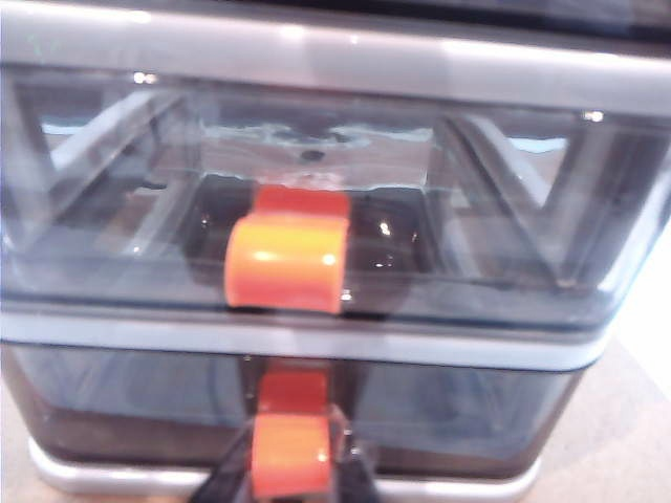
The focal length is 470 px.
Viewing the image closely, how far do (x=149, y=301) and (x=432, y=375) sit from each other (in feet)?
0.191

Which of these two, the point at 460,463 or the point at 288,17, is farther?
the point at 460,463

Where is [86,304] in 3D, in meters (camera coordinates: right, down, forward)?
(-0.045, 0.009, 0.083)

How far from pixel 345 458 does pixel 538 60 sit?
0.237 ft

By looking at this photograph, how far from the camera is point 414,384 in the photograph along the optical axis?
0.334 ft

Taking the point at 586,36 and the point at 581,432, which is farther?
the point at 581,432

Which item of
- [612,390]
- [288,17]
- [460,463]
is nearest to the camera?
[288,17]

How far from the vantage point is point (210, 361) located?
0.092m

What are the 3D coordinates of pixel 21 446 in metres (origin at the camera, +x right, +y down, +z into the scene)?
(-0.086, 0.052, 0.127)

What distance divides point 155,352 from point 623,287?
9.4 cm

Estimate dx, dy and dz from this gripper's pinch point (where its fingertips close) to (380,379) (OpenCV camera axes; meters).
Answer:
(0.017, -0.012, 0.003)

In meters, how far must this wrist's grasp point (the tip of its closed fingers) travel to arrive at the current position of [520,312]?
0.052

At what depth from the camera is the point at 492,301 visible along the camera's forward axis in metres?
0.096

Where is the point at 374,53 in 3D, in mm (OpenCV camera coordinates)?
(4, -28, 68)

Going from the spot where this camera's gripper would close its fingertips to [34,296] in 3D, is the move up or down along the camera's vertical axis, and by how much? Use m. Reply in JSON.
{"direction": "up", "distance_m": 0.030}

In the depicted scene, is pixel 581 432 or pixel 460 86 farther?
pixel 581 432

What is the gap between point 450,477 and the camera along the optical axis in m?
0.126

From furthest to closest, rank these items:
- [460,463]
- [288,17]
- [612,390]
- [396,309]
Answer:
1. [612,390]
2. [460,463]
3. [396,309]
4. [288,17]

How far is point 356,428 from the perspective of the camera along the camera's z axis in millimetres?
109

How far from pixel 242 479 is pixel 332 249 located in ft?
0.138

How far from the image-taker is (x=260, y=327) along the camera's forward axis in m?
0.086

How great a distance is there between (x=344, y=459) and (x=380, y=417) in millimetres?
25

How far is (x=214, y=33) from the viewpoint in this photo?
65mm

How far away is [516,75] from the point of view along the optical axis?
7.1 cm

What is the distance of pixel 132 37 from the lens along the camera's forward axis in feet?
0.211

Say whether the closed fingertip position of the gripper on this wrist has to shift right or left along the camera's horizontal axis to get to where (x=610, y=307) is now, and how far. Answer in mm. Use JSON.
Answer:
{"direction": "right", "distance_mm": 65}
